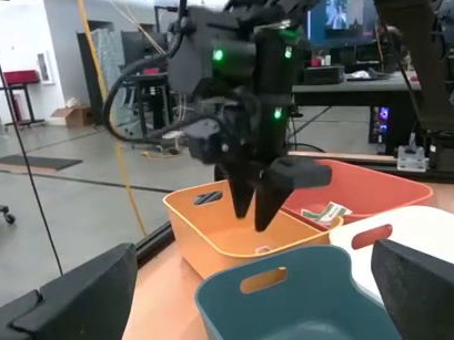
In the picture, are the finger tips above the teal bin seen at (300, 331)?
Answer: yes
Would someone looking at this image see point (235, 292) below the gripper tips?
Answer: yes
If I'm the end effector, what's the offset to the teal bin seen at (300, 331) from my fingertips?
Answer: right by 7 cm, then down by 19 cm, then forward by 18 cm
